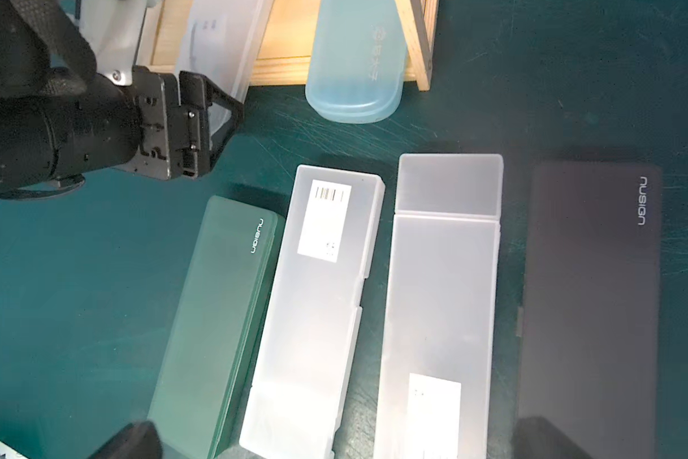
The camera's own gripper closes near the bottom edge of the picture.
How far does the hand need to go straight ahead to be even with the dark green case at pixel (x=232, y=270)?
A: 16.1 inches
B: 4.3 inches
C: 2.3 inches
D: 8.4 inches

D

How far left or right should I steer the arm to line up with the dark green case at pixel (x=232, y=270)?
A: right: 3.2 inches
B: left: 3.2 inches

B

